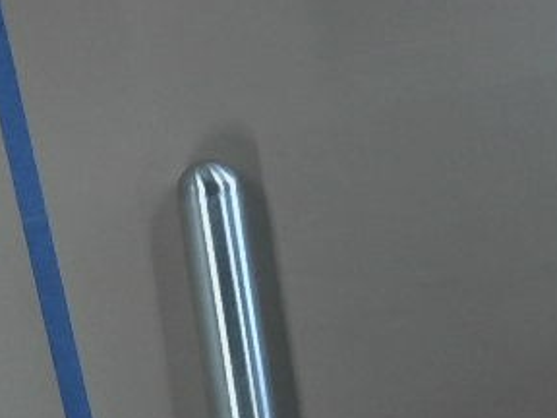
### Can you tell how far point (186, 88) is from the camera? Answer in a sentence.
The distance from the camera to point (186, 88) is 0.334 m.

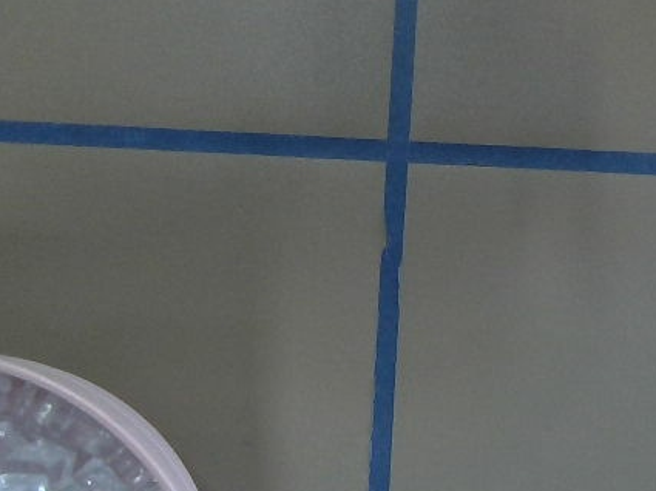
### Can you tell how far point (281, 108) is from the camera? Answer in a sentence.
The distance from the camera to point (281, 108) is 0.332 m.

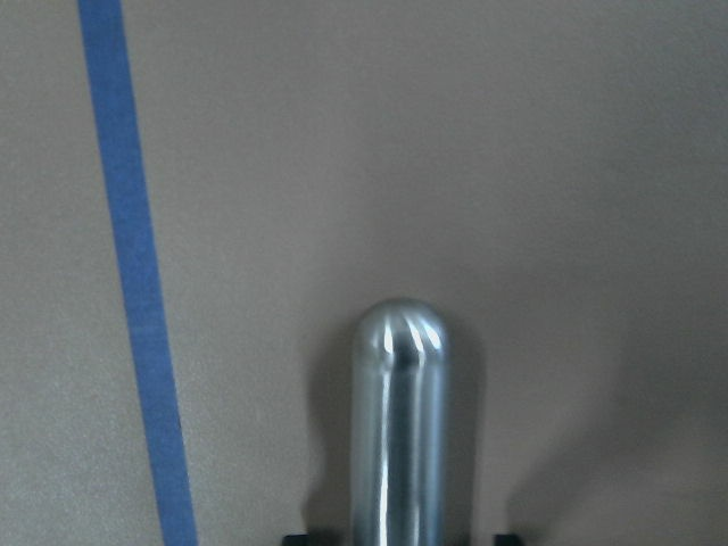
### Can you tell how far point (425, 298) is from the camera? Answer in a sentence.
The distance from the camera to point (425, 298) is 0.137 m.

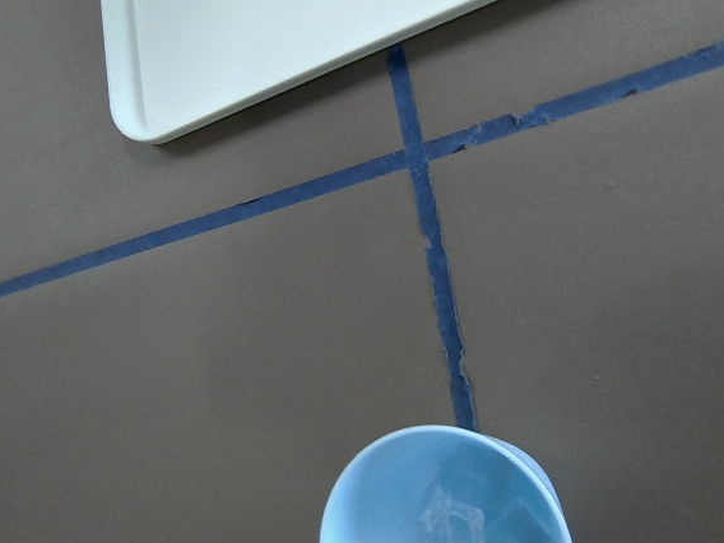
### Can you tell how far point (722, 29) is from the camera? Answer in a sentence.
The distance from the camera to point (722, 29) is 0.243 m.

